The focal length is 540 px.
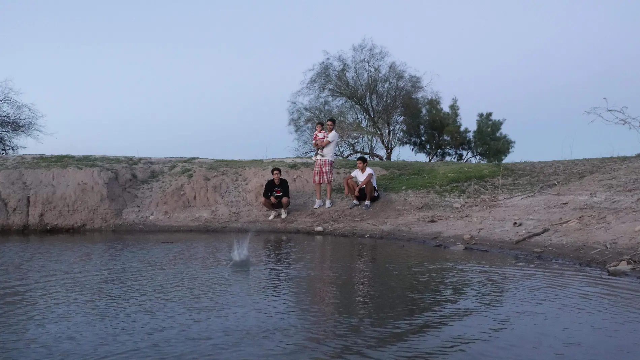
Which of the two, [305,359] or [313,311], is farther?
[313,311]

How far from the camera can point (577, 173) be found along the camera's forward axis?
41.3 ft

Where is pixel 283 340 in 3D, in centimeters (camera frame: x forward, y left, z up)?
(462, 31, -137)

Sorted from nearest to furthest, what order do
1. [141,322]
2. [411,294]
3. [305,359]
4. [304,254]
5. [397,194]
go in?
[305,359] → [141,322] → [411,294] → [304,254] → [397,194]

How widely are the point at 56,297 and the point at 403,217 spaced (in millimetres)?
7232

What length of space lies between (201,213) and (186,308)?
7.72 meters

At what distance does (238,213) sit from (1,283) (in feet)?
21.5

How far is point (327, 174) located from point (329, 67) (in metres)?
16.8

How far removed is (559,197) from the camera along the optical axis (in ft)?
35.5

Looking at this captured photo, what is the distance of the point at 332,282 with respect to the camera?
669cm

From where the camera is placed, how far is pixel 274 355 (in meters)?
4.26

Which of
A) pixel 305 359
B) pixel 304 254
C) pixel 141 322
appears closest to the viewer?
pixel 305 359

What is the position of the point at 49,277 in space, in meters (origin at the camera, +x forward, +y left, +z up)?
(7.04, 3.51, -1.27)

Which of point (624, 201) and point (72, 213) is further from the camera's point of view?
point (72, 213)

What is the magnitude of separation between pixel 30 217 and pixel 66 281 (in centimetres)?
709

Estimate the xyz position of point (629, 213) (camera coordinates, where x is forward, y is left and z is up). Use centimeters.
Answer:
(898, -512, -55)

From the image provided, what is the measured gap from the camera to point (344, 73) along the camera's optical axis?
27.8m

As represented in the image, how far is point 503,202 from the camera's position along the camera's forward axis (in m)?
11.3

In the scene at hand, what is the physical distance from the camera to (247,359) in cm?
418

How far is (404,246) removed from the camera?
970 cm

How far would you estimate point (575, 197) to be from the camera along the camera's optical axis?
1053 cm

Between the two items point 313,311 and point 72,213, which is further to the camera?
point 72,213

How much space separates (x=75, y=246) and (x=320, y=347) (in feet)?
23.3
